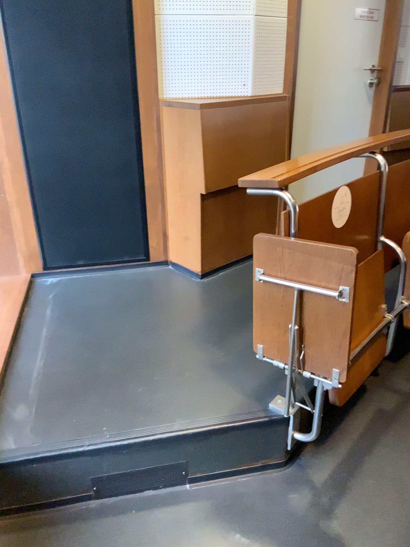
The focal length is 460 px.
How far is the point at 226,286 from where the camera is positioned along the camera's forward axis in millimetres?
2369

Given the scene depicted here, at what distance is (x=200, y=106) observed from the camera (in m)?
2.14

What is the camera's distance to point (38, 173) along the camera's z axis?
2.26 metres

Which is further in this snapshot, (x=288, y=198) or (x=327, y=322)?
(x=288, y=198)

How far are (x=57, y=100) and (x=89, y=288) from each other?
0.92 meters

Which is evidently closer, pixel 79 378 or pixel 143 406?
pixel 143 406

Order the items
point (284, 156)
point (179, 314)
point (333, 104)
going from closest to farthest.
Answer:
point (179, 314)
point (284, 156)
point (333, 104)

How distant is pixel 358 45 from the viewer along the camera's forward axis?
9.31 feet

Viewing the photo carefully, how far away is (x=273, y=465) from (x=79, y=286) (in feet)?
4.38

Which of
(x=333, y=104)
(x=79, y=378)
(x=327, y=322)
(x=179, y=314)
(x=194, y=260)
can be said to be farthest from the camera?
(x=333, y=104)

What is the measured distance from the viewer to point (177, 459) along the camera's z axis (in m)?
1.50

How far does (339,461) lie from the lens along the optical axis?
1.62 metres

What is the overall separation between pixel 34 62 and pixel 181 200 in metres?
0.93

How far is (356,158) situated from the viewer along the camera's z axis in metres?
1.74

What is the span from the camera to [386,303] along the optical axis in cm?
167

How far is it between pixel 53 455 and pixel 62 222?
132 cm

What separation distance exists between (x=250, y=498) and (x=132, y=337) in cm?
79

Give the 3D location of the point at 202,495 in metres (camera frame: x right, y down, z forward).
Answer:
(0.00, 0.75, 1.50)

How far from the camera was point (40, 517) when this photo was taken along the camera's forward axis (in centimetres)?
145

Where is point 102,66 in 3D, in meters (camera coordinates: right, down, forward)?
(-0.47, -0.94, 2.13)

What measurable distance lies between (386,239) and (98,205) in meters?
1.42

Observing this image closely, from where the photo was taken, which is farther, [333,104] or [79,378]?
[333,104]

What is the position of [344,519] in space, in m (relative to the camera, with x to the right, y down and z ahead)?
(0.43, 0.78, 1.42)
